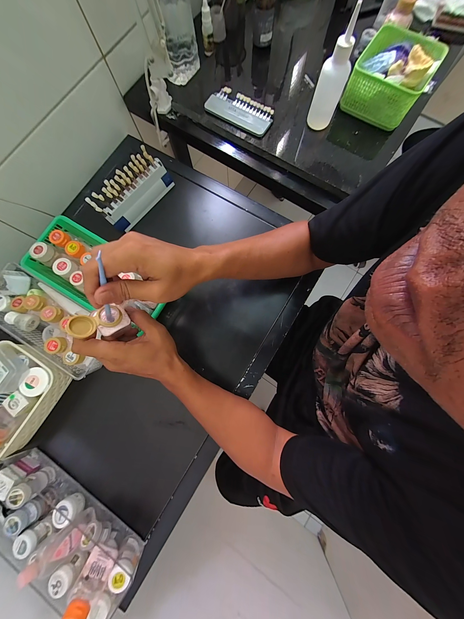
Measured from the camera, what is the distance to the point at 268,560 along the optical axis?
0.677m

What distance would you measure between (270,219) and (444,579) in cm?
52.9

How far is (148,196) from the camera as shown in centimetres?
46.5

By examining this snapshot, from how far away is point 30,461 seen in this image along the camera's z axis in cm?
38.7

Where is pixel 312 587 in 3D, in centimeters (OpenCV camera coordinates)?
(27.8, 96.1, 68.1)

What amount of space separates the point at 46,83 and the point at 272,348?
1133 mm

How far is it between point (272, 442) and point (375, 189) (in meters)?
0.395

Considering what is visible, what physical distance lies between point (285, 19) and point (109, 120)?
0.557 m

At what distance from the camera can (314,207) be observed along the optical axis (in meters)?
0.425

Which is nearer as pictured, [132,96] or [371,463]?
[371,463]

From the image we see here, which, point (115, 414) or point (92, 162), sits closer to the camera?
point (115, 414)

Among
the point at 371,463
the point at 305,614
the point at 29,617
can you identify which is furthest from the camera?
the point at 305,614

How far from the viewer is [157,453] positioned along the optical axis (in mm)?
490

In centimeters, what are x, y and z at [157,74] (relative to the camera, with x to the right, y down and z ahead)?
(-15.7, -49.6, 41.7)

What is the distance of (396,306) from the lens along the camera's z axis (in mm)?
79

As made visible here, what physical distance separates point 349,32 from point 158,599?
1122mm

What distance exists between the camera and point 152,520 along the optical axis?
393 millimetres

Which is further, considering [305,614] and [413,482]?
[305,614]

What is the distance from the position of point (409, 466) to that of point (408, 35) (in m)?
0.750

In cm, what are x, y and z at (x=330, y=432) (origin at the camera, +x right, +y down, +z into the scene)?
(21.4, 26.7, 42.8)

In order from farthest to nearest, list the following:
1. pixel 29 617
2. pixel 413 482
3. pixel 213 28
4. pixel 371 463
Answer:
1. pixel 213 28
2. pixel 29 617
3. pixel 371 463
4. pixel 413 482

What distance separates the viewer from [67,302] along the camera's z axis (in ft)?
1.215

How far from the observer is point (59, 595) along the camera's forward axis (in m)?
0.299
